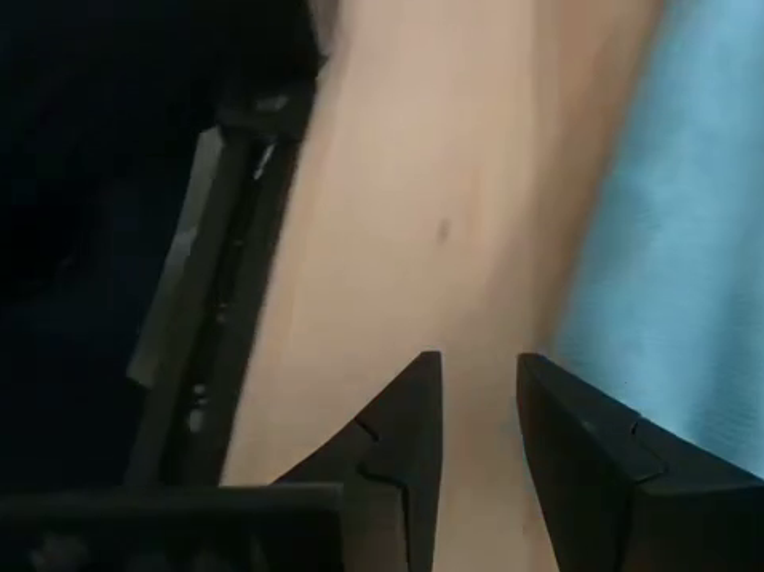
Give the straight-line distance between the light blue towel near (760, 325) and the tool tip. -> 3.2 in
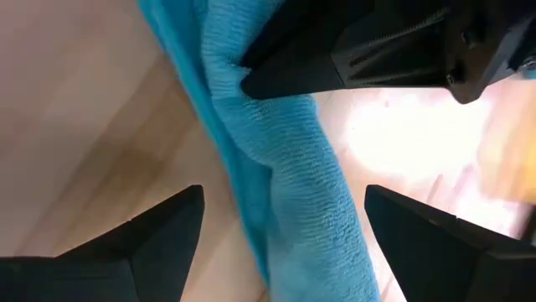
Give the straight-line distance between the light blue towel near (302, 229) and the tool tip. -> 0.9 in
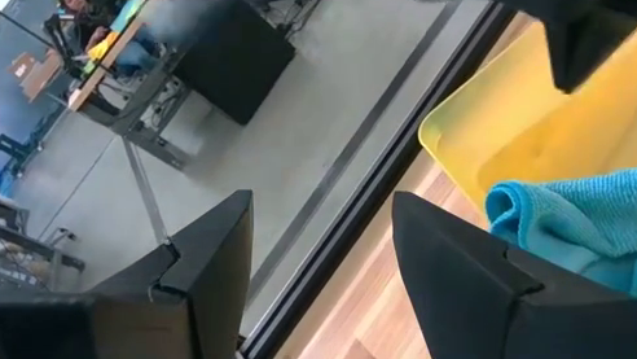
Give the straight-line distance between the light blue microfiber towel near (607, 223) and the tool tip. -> 6.8 in
